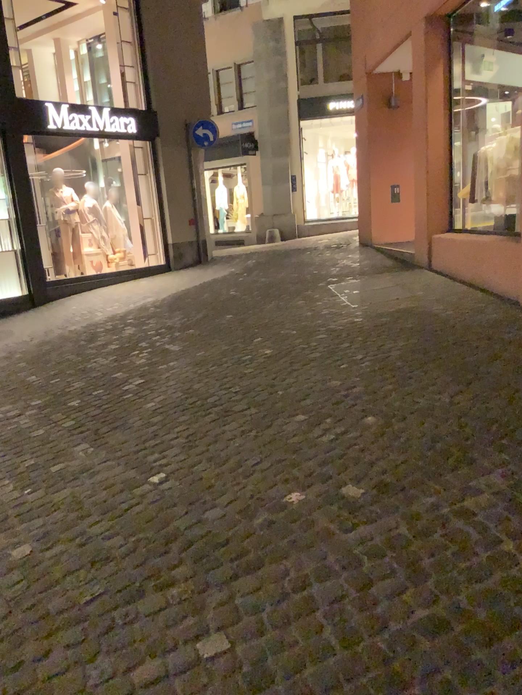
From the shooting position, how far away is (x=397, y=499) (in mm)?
2455

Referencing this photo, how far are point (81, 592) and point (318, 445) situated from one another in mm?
1389

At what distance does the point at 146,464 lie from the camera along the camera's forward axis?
320 cm

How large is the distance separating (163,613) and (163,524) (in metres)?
0.59

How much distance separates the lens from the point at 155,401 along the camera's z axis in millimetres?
4188

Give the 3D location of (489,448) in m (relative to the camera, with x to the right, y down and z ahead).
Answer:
(1.09, 0.51, 2.73)

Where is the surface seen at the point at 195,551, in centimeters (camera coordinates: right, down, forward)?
(-26, 86, 235)

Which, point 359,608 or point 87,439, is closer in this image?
point 359,608

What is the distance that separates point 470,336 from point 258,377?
1.67 m

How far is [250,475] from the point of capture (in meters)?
2.91

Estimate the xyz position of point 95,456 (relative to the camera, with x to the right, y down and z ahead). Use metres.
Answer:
(-0.97, 0.69, 3.42)

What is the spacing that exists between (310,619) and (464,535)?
2.25 feet

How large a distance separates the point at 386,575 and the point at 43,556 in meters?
1.45

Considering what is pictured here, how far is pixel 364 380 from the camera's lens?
153 inches

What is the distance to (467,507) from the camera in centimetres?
231

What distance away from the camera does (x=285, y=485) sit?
2742 millimetres

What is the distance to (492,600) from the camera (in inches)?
71.8

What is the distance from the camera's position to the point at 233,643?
5.99 ft

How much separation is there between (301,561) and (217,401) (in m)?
1.91
